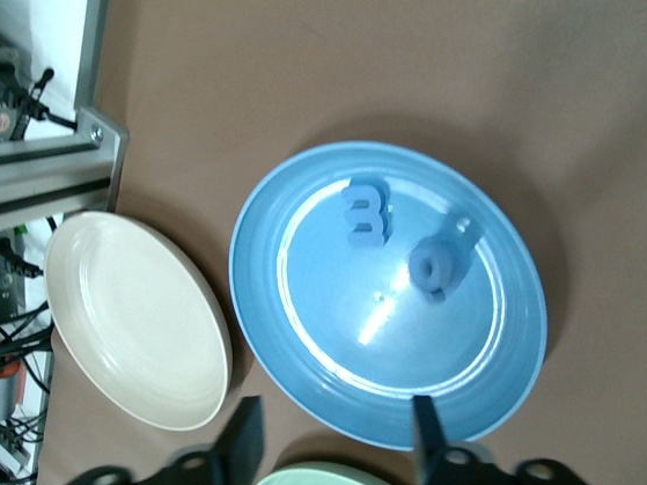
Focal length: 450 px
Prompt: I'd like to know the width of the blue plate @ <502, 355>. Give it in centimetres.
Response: 19.2 cm

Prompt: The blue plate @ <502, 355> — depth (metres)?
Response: 0.254 m

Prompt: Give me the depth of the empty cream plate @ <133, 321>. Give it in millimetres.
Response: 392 mm

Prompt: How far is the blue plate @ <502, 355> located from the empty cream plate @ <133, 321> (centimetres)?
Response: 31.4 cm

